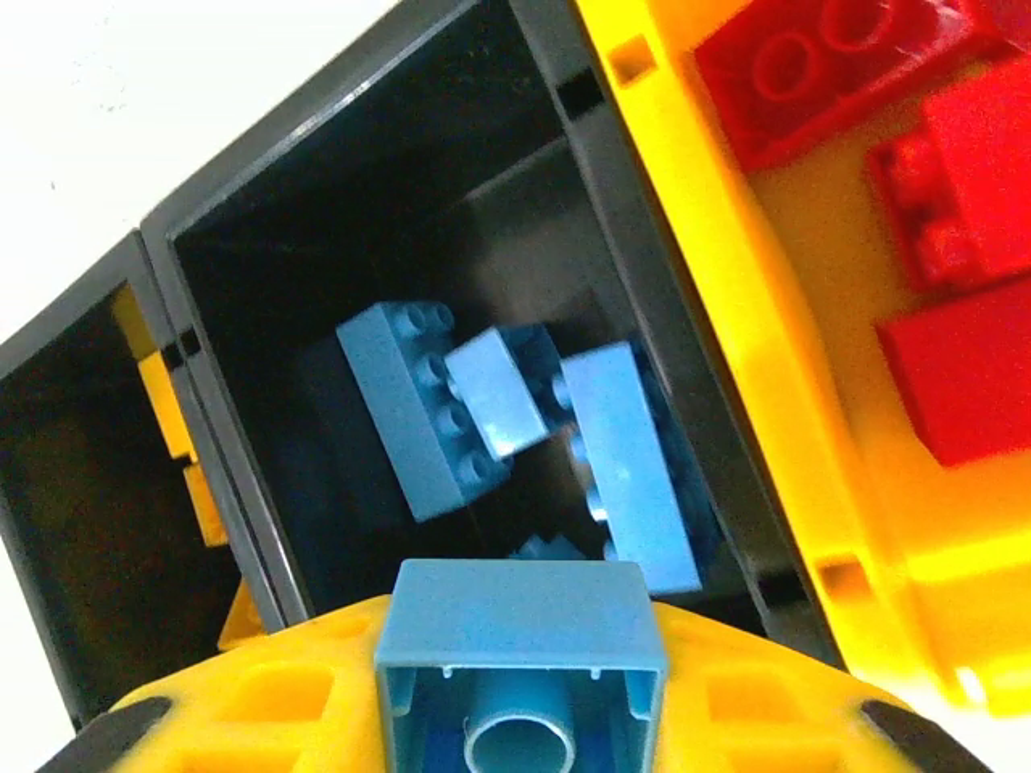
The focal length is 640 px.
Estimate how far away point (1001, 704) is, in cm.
12.2
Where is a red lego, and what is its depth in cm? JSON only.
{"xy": [954, 177], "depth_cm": 10.3}
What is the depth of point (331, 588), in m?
0.160
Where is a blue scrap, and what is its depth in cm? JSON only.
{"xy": [517, 664], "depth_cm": 6.8}
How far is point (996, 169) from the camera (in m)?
0.101
